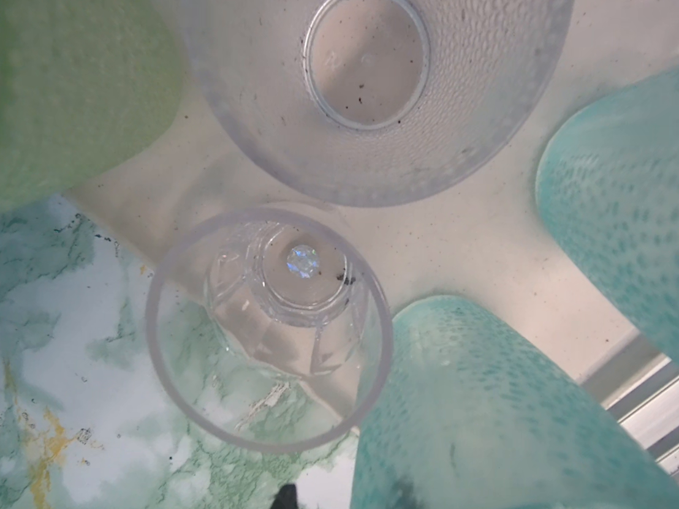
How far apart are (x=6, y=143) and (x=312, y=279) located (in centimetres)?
11.8

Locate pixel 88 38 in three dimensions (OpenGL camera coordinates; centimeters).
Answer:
(-4.9, 4.0, -8.3)

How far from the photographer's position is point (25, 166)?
77 mm

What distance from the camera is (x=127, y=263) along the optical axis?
0.181m

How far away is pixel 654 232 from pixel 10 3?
0.388ft

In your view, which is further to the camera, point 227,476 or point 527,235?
point 227,476

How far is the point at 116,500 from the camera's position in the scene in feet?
0.709

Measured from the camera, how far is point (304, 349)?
0.183 meters

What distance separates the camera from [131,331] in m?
0.190

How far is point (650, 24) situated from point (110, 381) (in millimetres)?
260

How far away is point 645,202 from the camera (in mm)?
86

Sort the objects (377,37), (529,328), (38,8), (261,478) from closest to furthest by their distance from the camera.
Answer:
(38,8) → (377,37) → (529,328) → (261,478)

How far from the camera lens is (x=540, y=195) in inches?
6.04

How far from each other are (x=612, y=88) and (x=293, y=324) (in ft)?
0.487

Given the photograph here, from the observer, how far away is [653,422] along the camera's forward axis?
0.614ft

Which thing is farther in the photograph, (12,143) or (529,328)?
(529,328)

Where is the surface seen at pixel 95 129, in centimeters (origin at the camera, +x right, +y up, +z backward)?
(-5.5, 2.7, -9.5)
